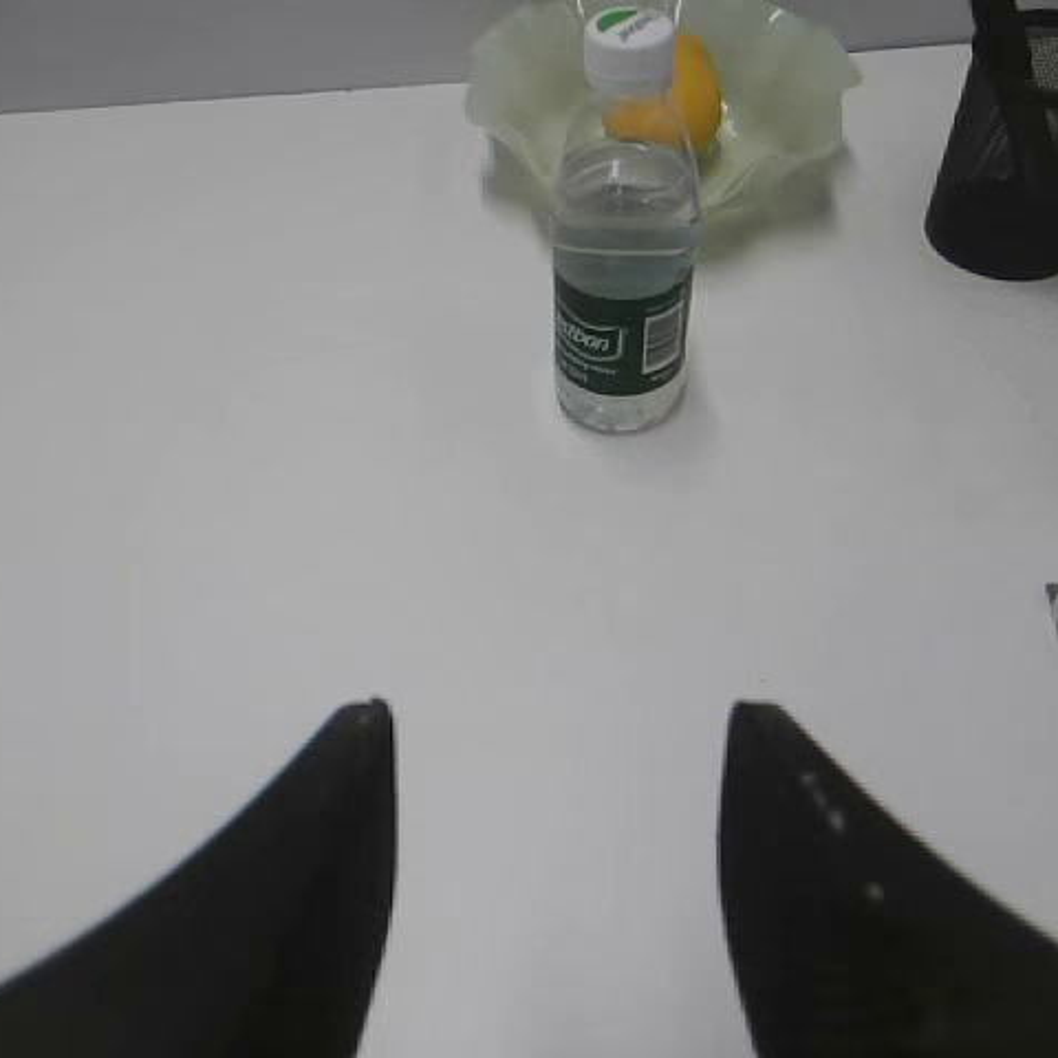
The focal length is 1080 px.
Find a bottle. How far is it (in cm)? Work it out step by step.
Position in the image: (627, 186)
Edge pixels: (552, 219), (697, 219)
Apparent size = 697 - 552 = 145 px
Actual size ~ 5.6 cm
Depth = focal length * actual size / apparent size = 1080 * 5.6 / 145 = 41.7 cm
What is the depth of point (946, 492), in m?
0.456
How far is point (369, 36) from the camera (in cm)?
66.6
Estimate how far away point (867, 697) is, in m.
0.392
